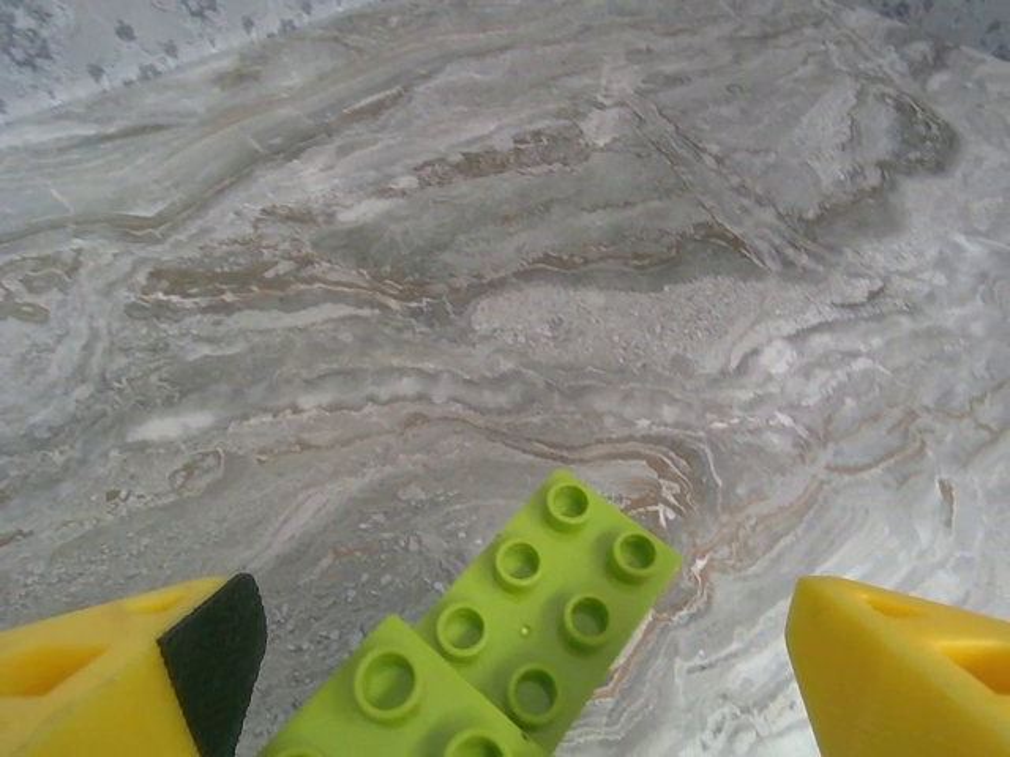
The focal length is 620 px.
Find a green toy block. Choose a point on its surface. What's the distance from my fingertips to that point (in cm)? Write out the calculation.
Where the fingertips would meet: pixel (521, 612), depth ≈ 9.3 cm
Green toy block: pixel (538, 619), depth ≈ 11.3 cm
Ahead = object depth - fingertip depth = 11.3 - 9.3 = 2.0 cm
Right of the fingertips ≈ 0.3 cm
Down from the fingertips ≈ 0.9 cm
Straight-line distance = √(ahead² + right² + down²) = √(2.0² + 0.3² + 0.9²) = 2.2 cm
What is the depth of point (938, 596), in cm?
23.2
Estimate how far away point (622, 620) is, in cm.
11.4
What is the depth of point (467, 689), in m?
0.087
